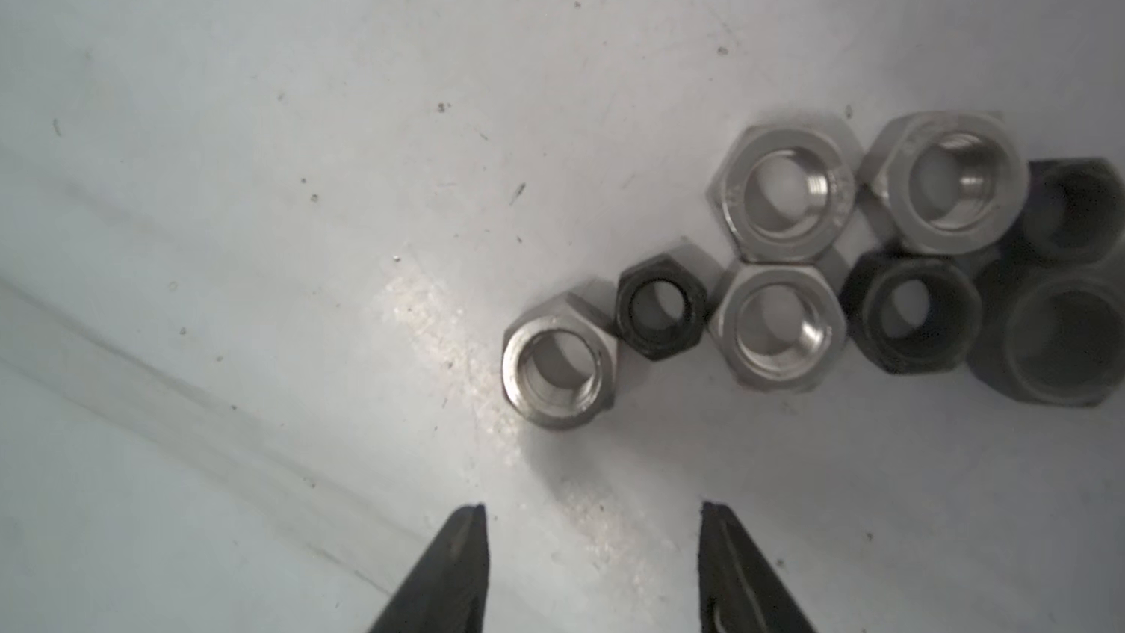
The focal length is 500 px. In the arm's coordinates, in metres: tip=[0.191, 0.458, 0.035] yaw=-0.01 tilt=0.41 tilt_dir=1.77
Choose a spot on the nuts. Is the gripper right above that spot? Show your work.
Nuts: at (778, 323)
Where the gripper would land: (610, 486)
Gap right in the image ≈ 0.035 m
Gap up in the image ≈ 0.035 m
Image right, in the arm's axes = (cos(yaw), sin(yaw)) = (cos(-0.01), sin(-0.01)) = (1.000, -0.010)
Image up, in the arm's axes = (-sin(yaw), cos(yaw)) = (0.010, 1.000)
Move = gap right · image right + gap up · image up = 0.035 · (1.000, -0.010) + 0.035 · (0.010, 1.000) = (0.035, 0.035) m
New position = tip + move = (0.191, 0.458) + (0.035, 0.035) = (0.226, 0.493) m
Length of the move = √(0.035² + 0.035²) = 0.049 m
Lined up (within 0.02 m)? 0.049 ≥ 0.02, so no
